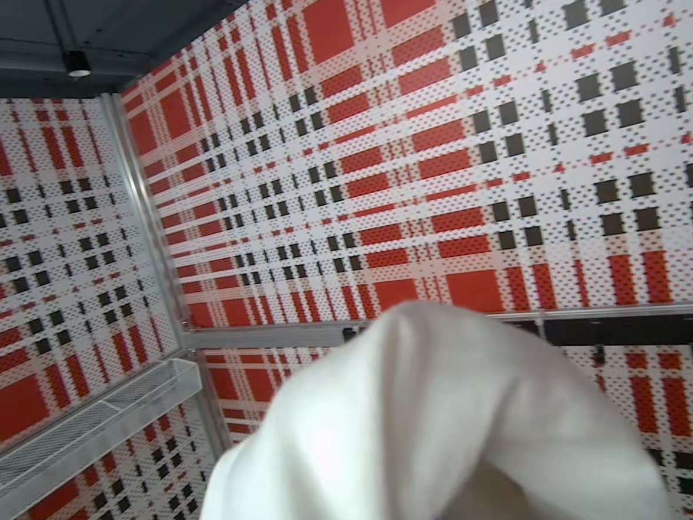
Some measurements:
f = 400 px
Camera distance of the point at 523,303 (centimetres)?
49.2 centimetres

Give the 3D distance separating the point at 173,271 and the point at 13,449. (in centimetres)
36.1 centimetres

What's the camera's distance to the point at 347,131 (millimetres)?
547 millimetres

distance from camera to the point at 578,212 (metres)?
0.424 metres

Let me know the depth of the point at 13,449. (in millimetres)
655 millimetres

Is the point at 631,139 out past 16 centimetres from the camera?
Yes

